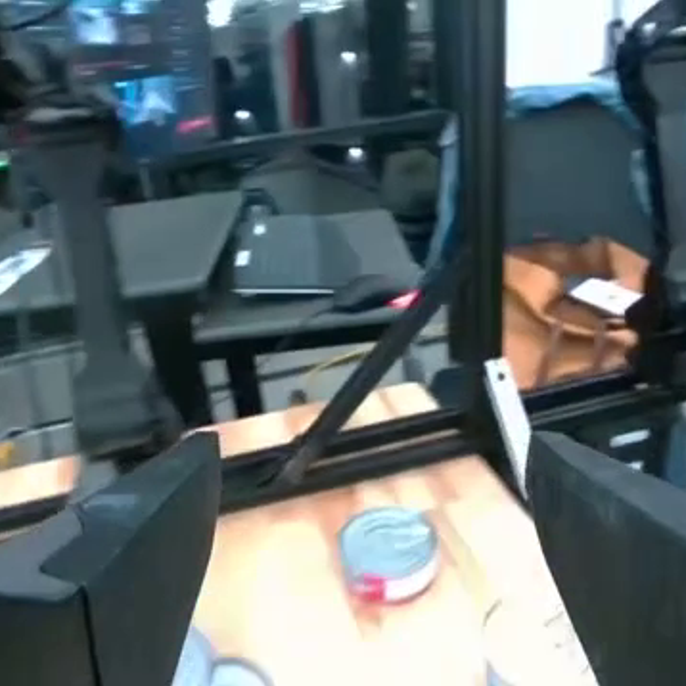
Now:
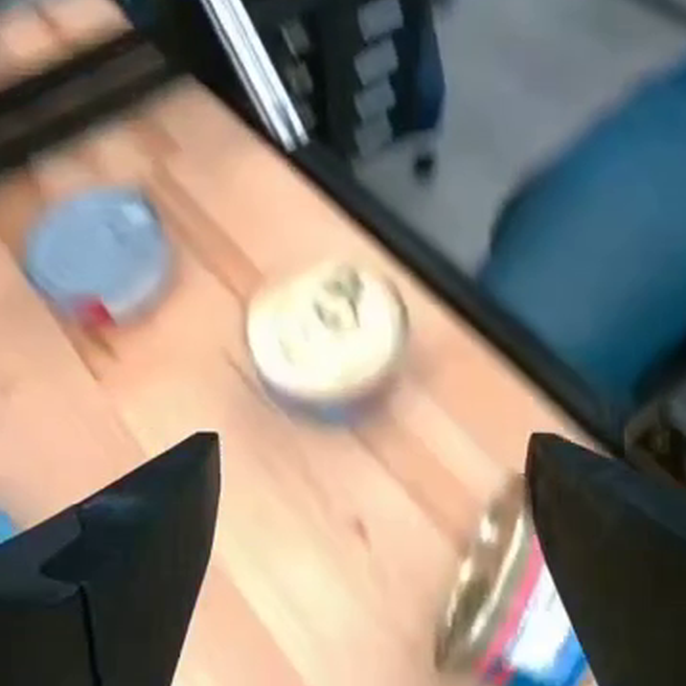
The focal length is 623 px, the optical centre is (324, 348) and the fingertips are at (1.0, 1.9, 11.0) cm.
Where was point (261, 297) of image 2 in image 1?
[497, 616]
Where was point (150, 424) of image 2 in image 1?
[393, 682]
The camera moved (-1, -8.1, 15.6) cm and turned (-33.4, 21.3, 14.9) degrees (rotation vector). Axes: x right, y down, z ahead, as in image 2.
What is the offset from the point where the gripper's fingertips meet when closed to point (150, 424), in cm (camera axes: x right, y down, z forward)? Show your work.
Match in image 1: (393, 682)
Lens distortion: small
With the camera's turn undone = (393, 682) rotated by (33.4, -21.3, -14.9) degrees = (189, 297)
Parallax in y = 297 - 424 = -127 px
Pixels from centre = 297 - 348 = -51 px
Depth = (focal length * move down - pixels from centre * move ahead) / parallax = (623 * (-8.1) - (-51) * 15.6) / (-127) = (-5046.3 - (-795.6)) / (-127) = -4250.7 / (-127) = 33.5 cm
Right of the camera = (x - centre x) * depth / focal length = (150 - 324) * 33.5 / 623 = -9.4 cm
Down from the camera = (y - centre y) * depth / focal length = (424 - 348) * 33.5 / 623 = 4.1 cm
Offset = (right, down, depth) - fingertips = (-9.4, 4.1, 33.5) - (1.0, 1.9, 11.0) = (-10.4, 2.2, 22.5) cm
Between the fingers? no
